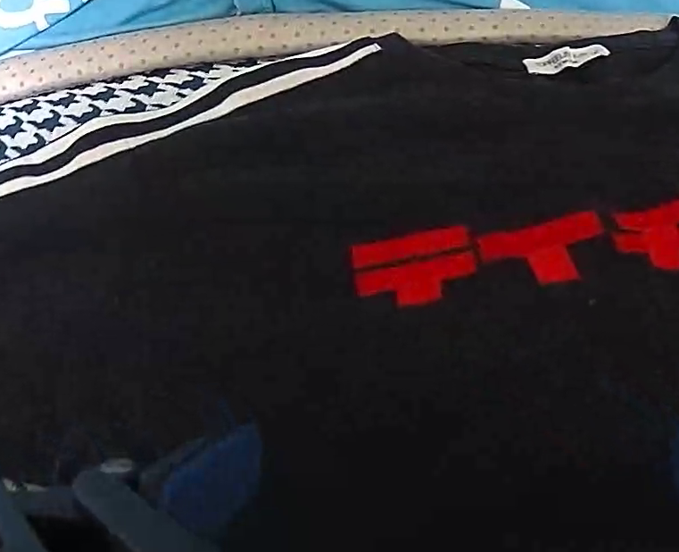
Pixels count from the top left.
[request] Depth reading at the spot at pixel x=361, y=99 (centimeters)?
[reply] 28.3
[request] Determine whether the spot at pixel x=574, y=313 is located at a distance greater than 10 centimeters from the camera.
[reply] yes
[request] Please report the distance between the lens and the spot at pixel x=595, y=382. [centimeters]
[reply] 18.6
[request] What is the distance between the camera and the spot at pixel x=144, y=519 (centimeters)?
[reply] 8.2
